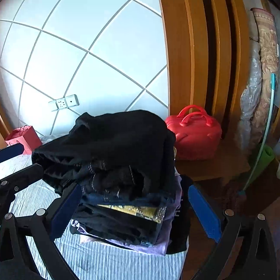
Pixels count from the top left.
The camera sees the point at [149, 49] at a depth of 0.604 m.
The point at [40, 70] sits 0.611 m from the camera.
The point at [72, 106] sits 0.810 m from the camera.
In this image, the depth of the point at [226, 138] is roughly 0.736 m.
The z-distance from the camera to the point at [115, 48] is 0.595 m.
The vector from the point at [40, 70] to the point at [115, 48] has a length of 0.533 m.
